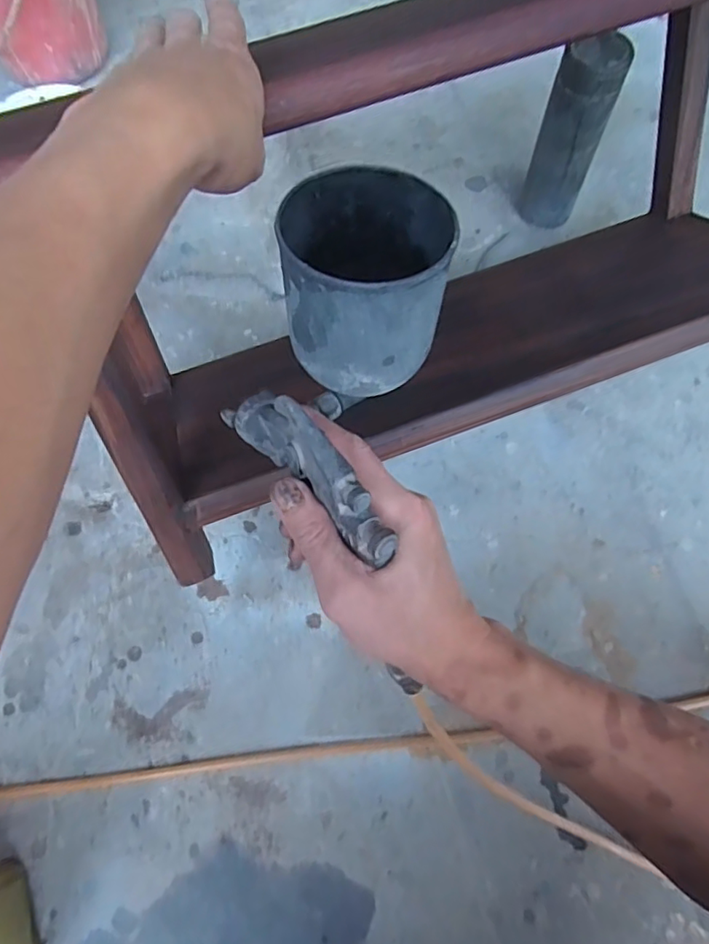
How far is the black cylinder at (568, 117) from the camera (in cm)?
67.6
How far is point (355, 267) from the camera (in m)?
0.24
